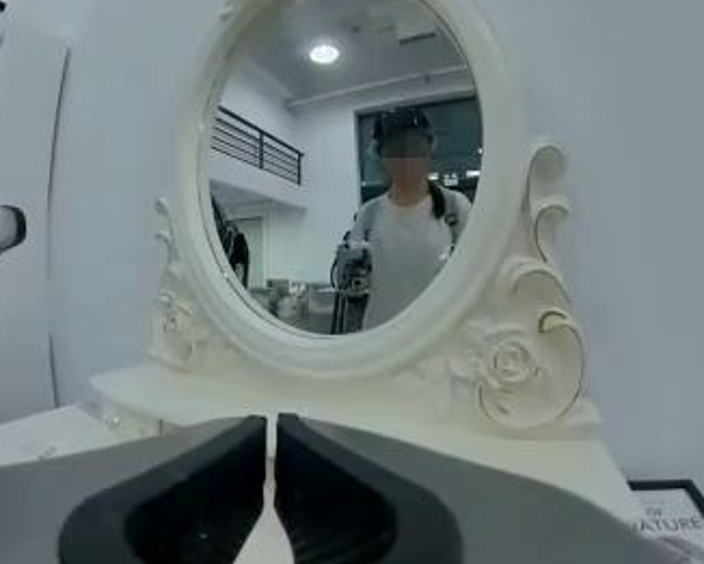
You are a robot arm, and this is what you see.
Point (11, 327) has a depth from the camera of 0.67 m.
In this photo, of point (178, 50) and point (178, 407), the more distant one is point (178, 50).
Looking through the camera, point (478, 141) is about 0.37 m away.
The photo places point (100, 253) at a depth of 0.66 m.
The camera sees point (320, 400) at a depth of 0.43 m.
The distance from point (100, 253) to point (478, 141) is 0.84 m.
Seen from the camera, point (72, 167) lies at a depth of 0.71 m.
